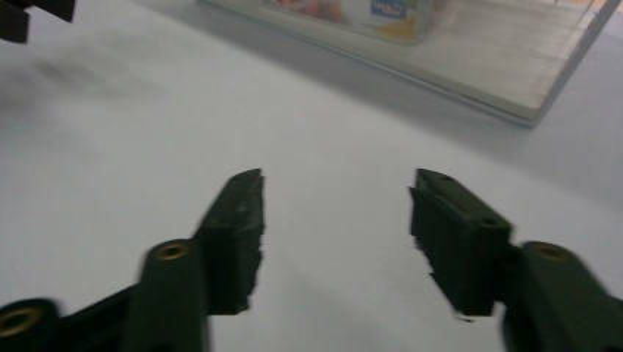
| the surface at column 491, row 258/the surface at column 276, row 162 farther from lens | the surface at column 276, row 162 |
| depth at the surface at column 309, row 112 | 26 centimetres |
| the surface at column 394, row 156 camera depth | 22 centimetres |
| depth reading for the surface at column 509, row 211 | 19 centimetres |
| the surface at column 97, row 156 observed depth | 25 centimetres |
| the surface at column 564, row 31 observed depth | 26 centimetres |
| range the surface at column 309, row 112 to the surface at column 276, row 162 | 5 centimetres |
